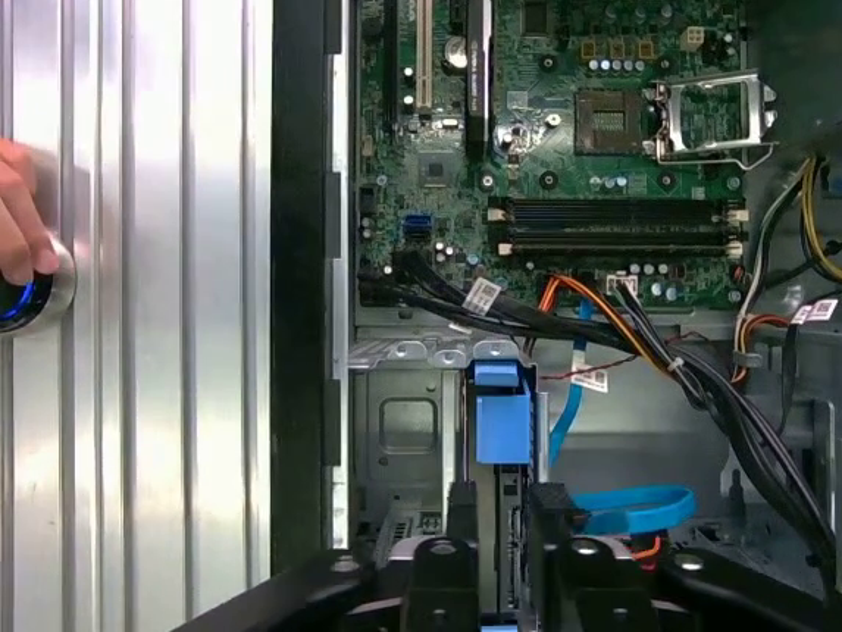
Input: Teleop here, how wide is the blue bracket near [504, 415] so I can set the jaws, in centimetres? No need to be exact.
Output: 2 centimetres.
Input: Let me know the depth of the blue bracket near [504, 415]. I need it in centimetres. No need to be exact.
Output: 23 centimetres.
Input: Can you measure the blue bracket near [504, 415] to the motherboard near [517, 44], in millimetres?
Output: 251 millimetres.
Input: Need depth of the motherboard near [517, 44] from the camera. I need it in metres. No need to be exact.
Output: 0.37 metres.
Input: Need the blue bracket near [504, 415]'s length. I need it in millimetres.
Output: 40 millimetres.
